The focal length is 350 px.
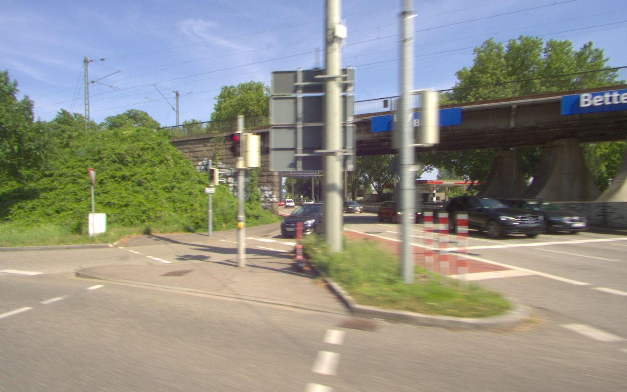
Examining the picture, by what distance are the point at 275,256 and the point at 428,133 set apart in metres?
5.92

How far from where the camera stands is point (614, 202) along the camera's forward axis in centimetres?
1687

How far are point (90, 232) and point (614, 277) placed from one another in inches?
694

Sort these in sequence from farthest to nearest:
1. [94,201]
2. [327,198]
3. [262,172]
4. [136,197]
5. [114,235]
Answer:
1. [262,172]
2. [136,197]
3. [94,201]
4. [114,235]
5. [327,198]

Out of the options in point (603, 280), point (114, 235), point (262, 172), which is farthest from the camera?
point (262, 172)

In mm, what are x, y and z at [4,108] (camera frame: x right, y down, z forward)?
(-14755, -4029, 16545)

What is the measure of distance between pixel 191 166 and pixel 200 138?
302cm

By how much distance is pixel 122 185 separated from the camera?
2106 cm

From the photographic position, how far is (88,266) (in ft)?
25.9

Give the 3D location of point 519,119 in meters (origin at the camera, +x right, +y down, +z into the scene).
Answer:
(11.26, -4.01, 19.94)

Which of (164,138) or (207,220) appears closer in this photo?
(207,220)

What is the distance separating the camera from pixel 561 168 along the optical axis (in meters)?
21.6

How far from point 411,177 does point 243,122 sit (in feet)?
15.0

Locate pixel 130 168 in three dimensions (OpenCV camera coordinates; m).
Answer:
(-12.33, -1.76, 23.52)

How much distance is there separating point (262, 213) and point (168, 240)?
7.44m

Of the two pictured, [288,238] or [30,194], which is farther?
[30,194]

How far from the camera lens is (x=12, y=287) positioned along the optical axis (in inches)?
243

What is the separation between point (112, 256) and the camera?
10.4 metres

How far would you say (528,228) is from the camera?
13407 millimetres

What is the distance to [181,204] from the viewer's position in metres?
19.8

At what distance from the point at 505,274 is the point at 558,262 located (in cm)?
239

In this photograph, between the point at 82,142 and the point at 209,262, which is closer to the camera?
the point at 209,262

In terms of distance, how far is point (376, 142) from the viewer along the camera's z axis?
24811 millimetres
